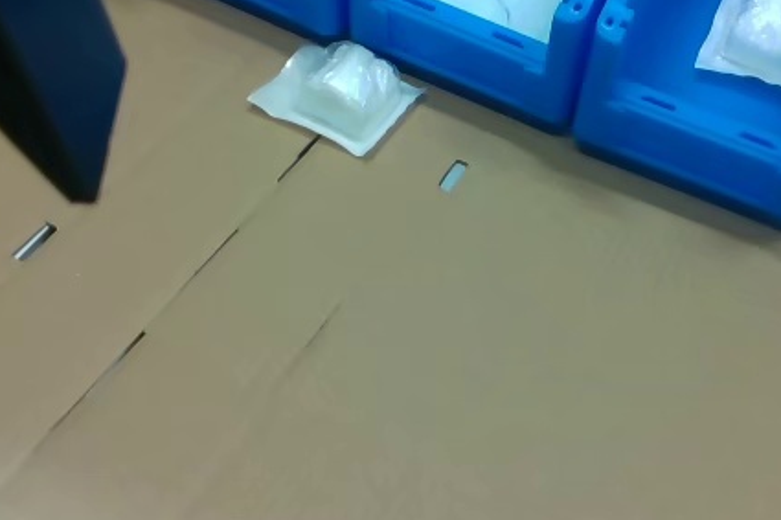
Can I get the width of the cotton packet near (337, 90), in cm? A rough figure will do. 6 centimetres
